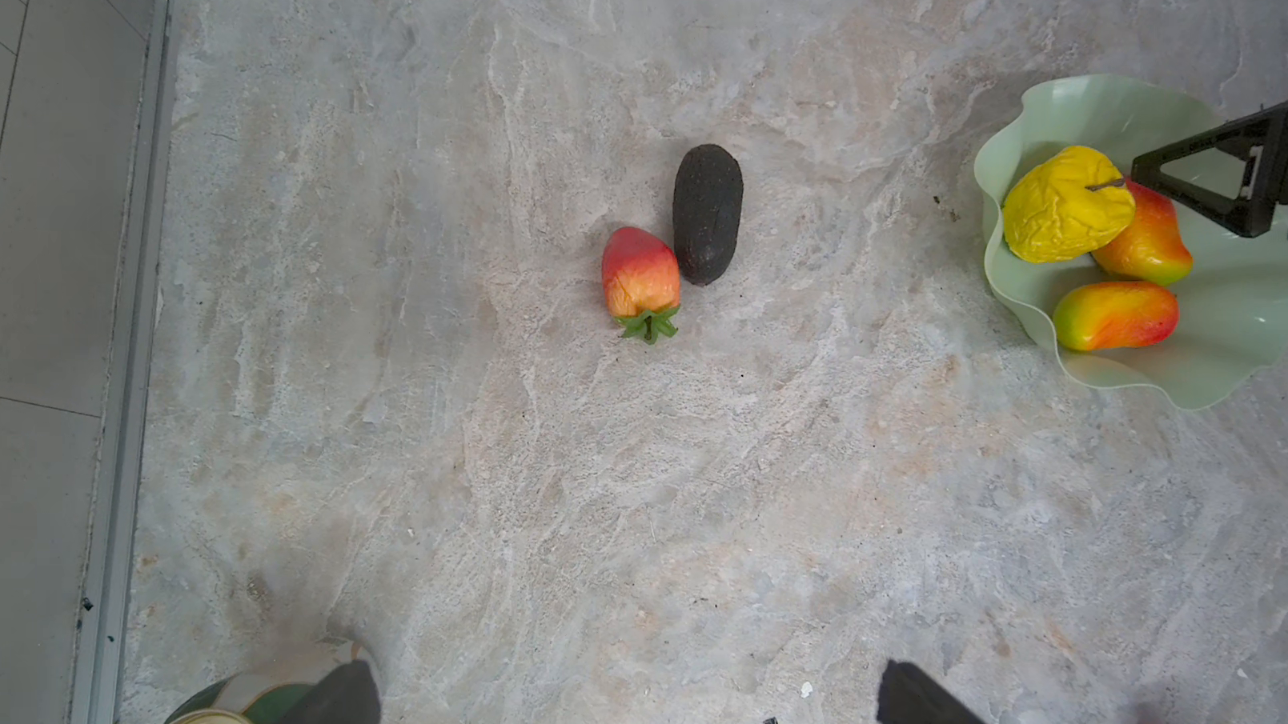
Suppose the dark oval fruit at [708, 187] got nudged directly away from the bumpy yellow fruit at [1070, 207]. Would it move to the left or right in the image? Left
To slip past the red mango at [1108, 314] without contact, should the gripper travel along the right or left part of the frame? Left
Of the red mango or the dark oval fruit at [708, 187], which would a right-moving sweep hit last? The red mango
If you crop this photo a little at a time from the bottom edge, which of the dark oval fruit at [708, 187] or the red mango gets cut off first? The red mango
